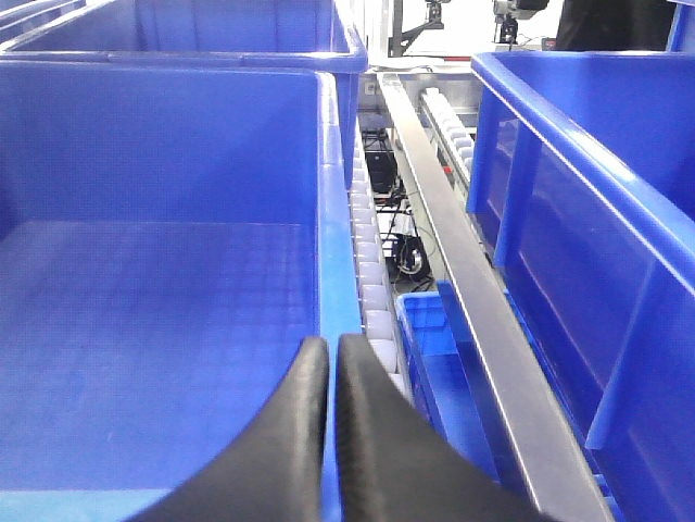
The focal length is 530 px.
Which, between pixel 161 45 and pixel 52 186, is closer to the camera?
pixel 52 186

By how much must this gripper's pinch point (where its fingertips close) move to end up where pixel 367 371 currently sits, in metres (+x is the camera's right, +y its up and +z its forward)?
(0.006, 0.006, -0.023)

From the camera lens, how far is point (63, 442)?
32.4 centimetres

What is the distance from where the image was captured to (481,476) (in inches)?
2.70

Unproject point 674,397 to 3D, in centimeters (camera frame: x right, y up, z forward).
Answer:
(16.3, -7.7, 25.9)

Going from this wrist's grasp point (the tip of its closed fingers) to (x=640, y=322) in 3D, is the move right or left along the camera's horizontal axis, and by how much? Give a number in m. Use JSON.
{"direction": "right", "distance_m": 0.156}

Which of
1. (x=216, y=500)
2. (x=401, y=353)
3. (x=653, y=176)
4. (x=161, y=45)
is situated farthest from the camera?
(x=161, y=45)

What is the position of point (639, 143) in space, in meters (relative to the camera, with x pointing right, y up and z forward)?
(0.313, 0.097, 0.556)

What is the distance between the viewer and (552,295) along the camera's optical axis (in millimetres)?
402

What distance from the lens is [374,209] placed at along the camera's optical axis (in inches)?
24.73

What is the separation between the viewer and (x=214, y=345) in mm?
402

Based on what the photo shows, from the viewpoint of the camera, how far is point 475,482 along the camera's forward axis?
6.7cm

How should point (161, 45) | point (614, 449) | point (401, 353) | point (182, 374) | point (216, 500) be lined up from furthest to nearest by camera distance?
point (161, 45), point (401, 353), point (182, 374), point (614, 449), point (216, 500)

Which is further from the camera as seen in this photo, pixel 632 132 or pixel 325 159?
pixel 632 132

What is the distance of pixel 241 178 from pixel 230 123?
56 mm

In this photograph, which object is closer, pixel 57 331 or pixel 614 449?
pixel 614 449

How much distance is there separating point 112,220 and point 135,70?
0.159 meters

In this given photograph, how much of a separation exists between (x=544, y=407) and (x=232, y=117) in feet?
1.142

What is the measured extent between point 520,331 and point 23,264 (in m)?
0.425

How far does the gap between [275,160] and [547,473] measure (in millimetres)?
346

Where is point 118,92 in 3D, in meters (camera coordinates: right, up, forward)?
(-0.190, 0.127, 0.473)

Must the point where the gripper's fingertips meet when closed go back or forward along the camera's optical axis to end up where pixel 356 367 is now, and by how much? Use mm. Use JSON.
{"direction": "back", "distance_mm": 21}

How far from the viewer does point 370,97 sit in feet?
3.127

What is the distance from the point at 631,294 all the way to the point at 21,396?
1.247 ft

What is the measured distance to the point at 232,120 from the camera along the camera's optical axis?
0.494m

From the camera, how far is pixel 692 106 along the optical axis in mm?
539

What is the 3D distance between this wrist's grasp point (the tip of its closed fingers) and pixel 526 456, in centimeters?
23.0
